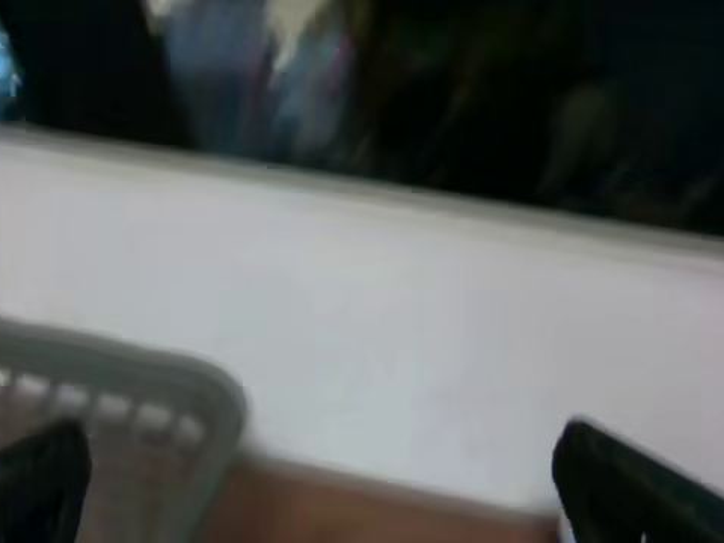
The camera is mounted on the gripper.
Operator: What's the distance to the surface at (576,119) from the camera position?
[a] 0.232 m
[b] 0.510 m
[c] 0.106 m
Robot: b
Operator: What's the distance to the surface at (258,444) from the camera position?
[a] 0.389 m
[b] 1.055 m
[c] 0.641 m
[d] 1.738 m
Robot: c
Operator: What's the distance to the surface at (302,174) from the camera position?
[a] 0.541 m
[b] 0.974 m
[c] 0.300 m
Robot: a
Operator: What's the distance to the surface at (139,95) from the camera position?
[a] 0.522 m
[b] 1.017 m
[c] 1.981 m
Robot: a
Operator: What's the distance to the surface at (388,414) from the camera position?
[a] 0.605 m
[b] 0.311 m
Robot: a
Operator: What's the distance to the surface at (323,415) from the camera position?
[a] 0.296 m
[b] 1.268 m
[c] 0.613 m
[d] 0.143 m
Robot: c
